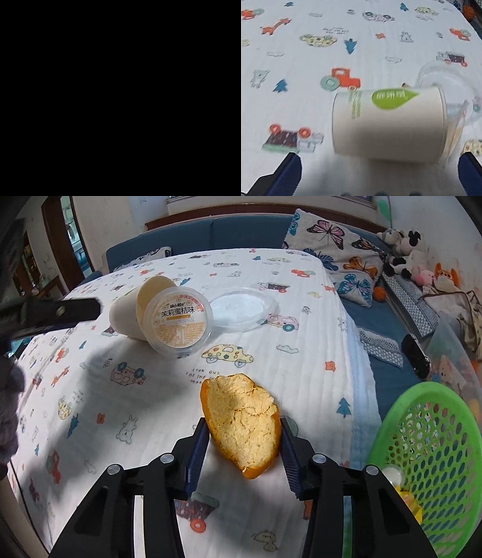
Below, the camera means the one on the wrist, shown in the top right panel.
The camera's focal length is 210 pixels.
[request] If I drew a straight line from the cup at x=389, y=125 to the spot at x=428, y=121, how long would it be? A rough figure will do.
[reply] roughly 27mm
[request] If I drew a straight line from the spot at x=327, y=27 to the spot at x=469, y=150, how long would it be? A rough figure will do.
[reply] roughly 251mm
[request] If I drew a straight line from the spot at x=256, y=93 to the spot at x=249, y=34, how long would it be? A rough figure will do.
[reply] roughly 115mm
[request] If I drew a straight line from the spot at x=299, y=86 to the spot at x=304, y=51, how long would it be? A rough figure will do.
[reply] roughly 58mm
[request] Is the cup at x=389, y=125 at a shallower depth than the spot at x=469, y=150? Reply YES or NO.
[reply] YES
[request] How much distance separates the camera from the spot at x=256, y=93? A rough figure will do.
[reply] roughly 215mm
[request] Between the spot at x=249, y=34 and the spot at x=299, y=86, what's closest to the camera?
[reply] the spot at x=299, y=86
